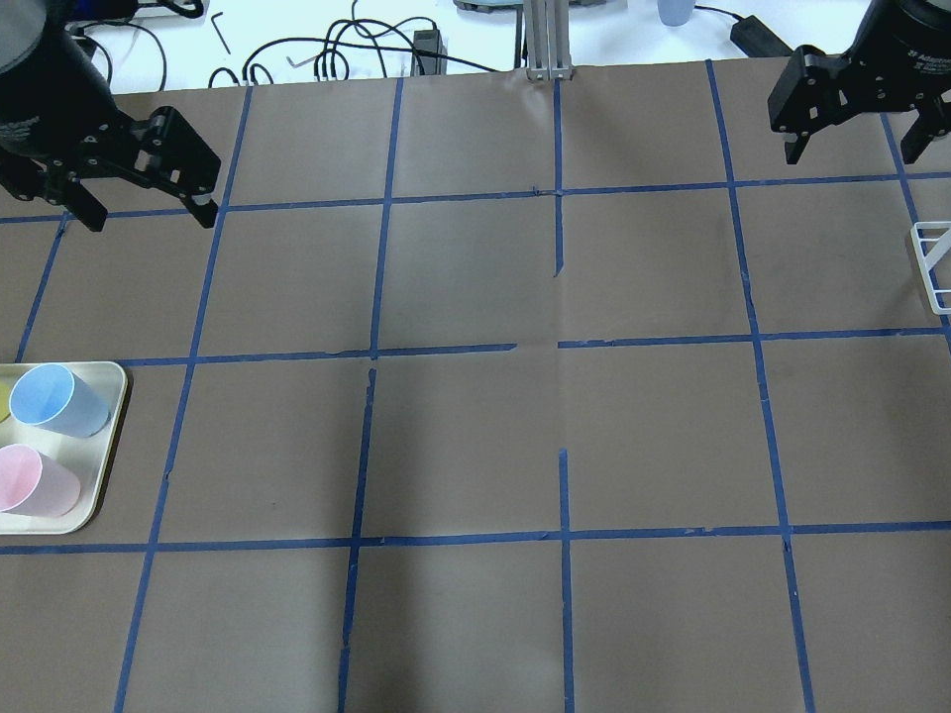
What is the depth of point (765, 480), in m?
0.800
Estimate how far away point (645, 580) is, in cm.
76.2
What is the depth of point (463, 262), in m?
0.943
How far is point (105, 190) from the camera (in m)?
1.037
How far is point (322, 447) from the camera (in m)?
0.848
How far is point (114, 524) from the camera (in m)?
0.820
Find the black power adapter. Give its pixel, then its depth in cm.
(750, 35), 116.3 cm
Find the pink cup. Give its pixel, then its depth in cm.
(18, 478), 81.0 cm
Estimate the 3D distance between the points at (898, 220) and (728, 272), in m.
0.247
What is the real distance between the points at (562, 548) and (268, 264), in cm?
55.8
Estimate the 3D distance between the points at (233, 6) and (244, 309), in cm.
71.7
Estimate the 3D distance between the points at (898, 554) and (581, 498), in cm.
35.2
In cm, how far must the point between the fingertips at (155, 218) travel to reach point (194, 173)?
9.6
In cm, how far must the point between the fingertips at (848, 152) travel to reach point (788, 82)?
10.5
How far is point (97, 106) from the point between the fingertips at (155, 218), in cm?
12.7
